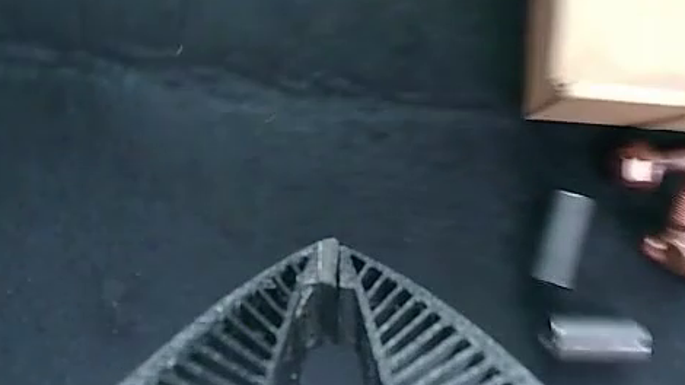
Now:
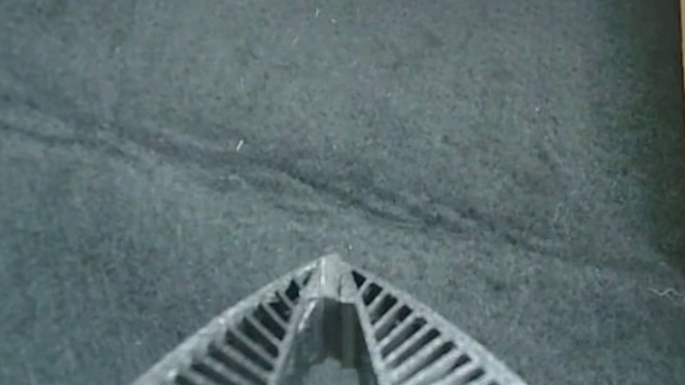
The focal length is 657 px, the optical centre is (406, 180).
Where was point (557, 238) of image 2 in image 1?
[423, 91]
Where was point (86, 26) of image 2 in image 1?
out of view
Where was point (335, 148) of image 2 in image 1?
[253, 41]
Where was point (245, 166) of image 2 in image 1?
[188, 66]
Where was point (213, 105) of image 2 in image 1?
[154, 19]
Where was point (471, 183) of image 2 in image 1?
[360, 56]
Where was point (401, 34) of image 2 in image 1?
out of view
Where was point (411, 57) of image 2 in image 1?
out of view
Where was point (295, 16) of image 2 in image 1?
out of view
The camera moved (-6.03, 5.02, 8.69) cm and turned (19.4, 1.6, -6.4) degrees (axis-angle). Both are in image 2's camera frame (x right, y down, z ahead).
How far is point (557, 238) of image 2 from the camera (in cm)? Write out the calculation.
In image 1: (423, 91)
Lens distortion: small
Corrected for the turn = (423, 91) rotated by (-19.4, -1.6, 6.4) degrees = (402, 317)
Shift in x = 402 - 557 = -155 px
Pixels from centre = 402 - 406 = -4 px
Depth = (focal length * move right - pixels from centre * move ahead) / shift = (657 * (-6.03) - (-4) * 8.69) / (-155) = (-3961.71 - (-34.76)) / (-155) = -3926.95 / (-155) = 25.3 cm
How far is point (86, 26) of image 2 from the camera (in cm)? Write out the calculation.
In image 1: out of view, so can't triangulate
Depth ≈ 27.3 cm
